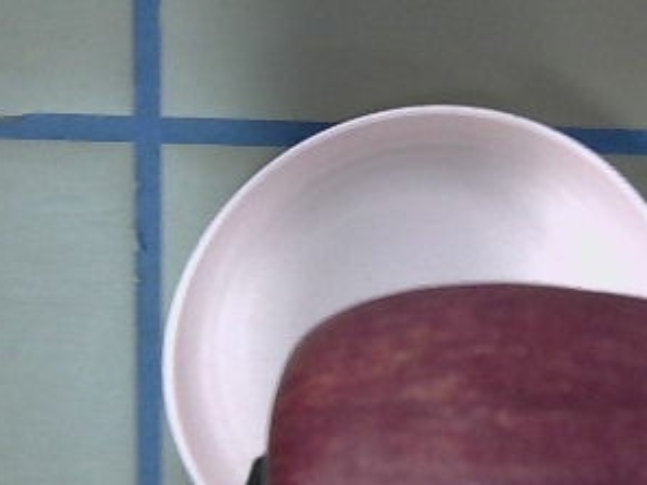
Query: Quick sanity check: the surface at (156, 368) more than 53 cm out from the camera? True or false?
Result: false
